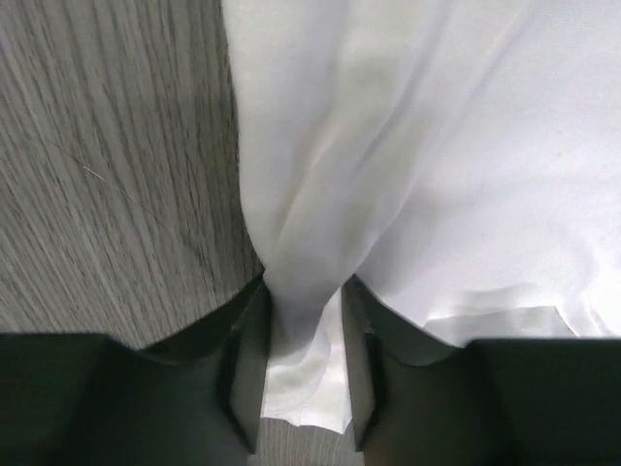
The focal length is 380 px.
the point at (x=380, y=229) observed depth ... 14 centimeters.
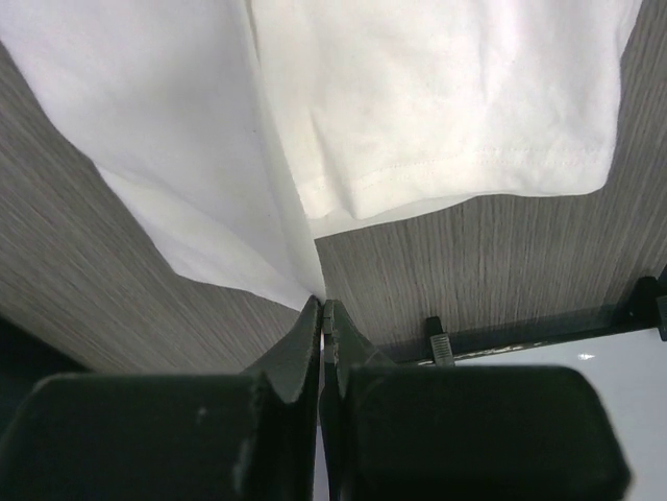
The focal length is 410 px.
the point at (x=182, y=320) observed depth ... 27 centimeters.
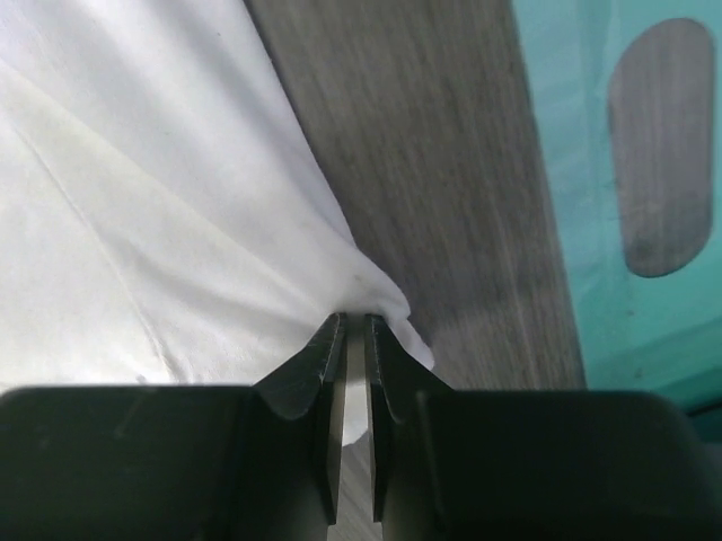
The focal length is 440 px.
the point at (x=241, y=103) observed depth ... 11 centimeters.
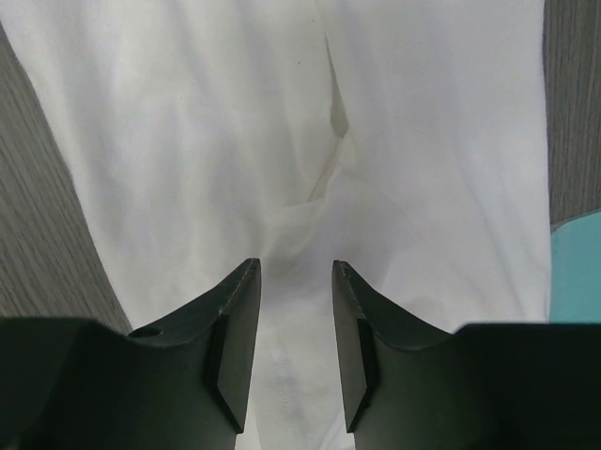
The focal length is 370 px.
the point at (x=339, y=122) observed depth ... 17 centimeters.
